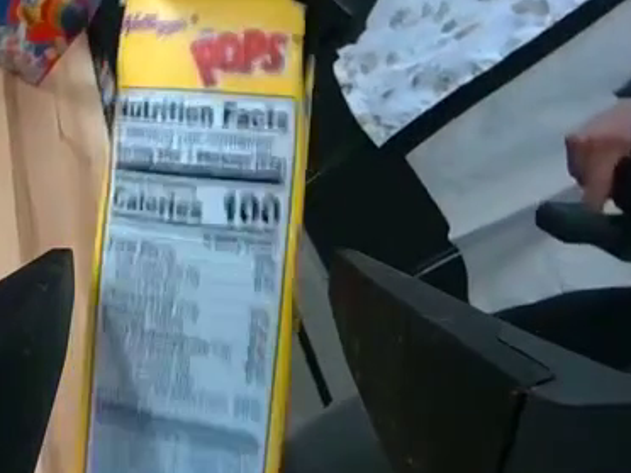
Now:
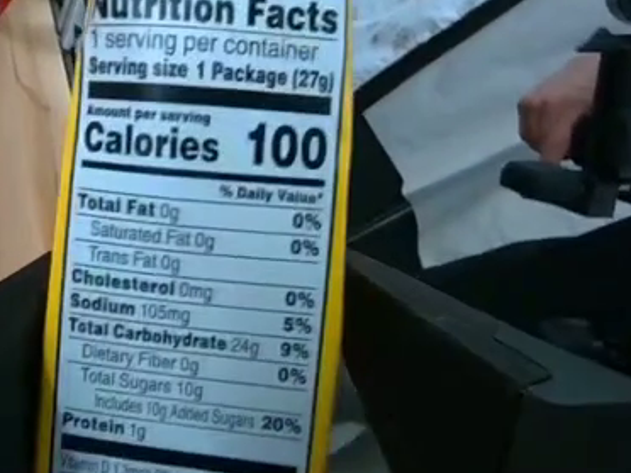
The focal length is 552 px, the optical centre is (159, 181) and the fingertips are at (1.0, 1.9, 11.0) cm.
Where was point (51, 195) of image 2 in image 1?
[90, 236]
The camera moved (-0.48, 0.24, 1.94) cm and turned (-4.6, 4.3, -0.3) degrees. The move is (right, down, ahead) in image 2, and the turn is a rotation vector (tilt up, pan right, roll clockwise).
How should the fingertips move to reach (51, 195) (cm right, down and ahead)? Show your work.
Match in image 1: (90, 236)
Lens distortion: small
With the camera's turn undone = (90, 236) rotated by (4.6, -4.3, 0.3) degrees = (48, 191)
Disparity in y = 191 − 195 = -4 px, too small to triangulate
Depth by eye ≈ 36.4 cm
Right of the camera = (x − centre x) × depth / focal length = (51 − 159) × 36.4 / 552 = -7.1 cm
Down from the camera = (y − centre y) × depth / focal length = (195 − 181) × 36.4 / 552 = 0.9 cm
From the fingertips = (right, down, depth) − fingertips = (-7.1, 0.9, 36.4) − (1.0, 1.9, 11.0) = (-8.1, -1.0, 25.4) cm
Between the fingers? no
